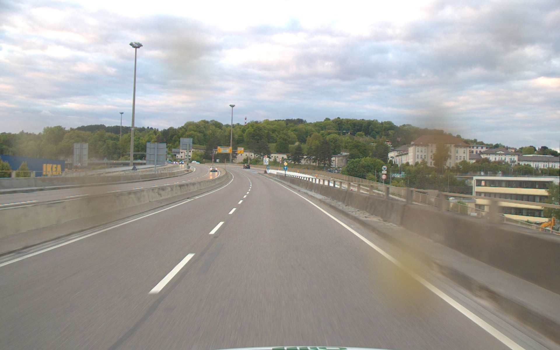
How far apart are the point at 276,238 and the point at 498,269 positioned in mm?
5509

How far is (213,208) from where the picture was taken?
2034 centimetres

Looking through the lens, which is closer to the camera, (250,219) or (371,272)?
(371,272)

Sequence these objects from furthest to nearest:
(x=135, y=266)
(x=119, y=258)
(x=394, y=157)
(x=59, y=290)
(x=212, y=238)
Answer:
(x=394, y=157), (x=212, y=238), (x=119, y=258), (x=135, y=266), (x=59, y=290)

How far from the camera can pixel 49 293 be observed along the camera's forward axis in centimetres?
590

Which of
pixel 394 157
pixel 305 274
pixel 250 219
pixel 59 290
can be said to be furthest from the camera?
pixel 394 157

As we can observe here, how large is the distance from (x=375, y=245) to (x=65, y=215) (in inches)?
324

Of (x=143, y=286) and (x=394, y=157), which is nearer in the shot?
(x=143, y=286)

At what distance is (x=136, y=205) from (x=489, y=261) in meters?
15.1

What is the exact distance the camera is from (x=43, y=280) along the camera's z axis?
666 centimetres

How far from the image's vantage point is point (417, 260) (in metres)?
8.52

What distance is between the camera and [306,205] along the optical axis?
23.0 meters

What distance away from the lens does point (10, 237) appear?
9.80 metres

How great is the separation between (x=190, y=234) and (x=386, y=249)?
16.2ft

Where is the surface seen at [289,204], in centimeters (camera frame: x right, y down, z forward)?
(26, 154, 2345)

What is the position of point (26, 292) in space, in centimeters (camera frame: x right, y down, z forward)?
(-324, 145, 592)

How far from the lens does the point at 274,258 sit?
865cm

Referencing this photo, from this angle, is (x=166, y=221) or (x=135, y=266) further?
(x=166, y=221)

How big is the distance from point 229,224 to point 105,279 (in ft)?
24.3

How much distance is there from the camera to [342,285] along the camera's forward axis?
6.58 m

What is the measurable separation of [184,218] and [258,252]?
23.9ft

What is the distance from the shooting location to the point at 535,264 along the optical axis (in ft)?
20.2

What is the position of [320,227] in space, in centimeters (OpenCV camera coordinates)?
(104, 151, 1353)
